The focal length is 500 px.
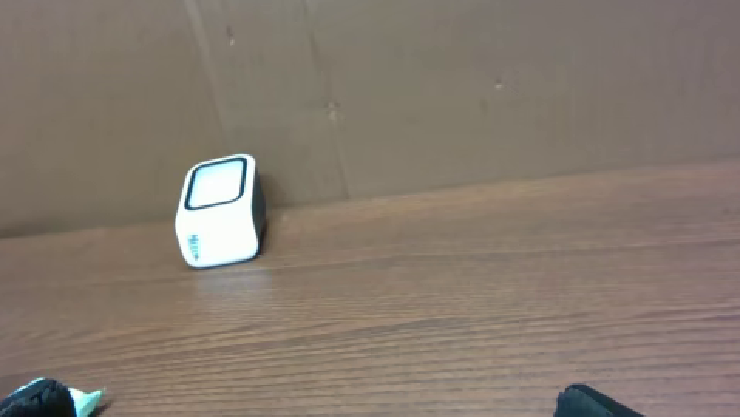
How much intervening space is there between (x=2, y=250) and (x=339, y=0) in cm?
64.5

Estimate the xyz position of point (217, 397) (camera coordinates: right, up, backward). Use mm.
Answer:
(-115, -142, -362)

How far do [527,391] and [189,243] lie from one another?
14.92 inches

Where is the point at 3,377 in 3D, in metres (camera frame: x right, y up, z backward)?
(-0.342, -0.159, -0.428)

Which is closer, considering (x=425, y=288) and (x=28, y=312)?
(x=425, y=288)

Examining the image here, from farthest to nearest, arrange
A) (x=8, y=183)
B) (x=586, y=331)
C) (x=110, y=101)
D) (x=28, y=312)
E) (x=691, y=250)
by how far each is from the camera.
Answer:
(x=8, y=183)
(x=110, y=101)
(x=28, y=312)
(x=691, y=250)
(x=586, y=331)

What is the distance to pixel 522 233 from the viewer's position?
1.656 feet

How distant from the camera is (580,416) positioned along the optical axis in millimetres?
90

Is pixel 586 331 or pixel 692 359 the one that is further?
pixel 586 331

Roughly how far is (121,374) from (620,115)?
564mm

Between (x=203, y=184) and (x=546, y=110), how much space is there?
0.399 meters

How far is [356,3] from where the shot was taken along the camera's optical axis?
0.559 m

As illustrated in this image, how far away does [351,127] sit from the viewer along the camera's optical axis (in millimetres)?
620

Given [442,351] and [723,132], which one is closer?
[442,351]

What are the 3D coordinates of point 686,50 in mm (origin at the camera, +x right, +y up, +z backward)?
(314, 157, -537)

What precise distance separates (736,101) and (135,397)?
638 mm

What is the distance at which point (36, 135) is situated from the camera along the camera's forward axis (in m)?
0.703

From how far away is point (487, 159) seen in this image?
2.014 ft

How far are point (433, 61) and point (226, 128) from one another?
0.275 meters

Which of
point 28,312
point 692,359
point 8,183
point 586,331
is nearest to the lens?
point 692,359

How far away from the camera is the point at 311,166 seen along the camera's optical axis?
0.651 meters

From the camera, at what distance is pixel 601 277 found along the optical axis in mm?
420

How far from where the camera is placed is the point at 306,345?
40.3 centimetres
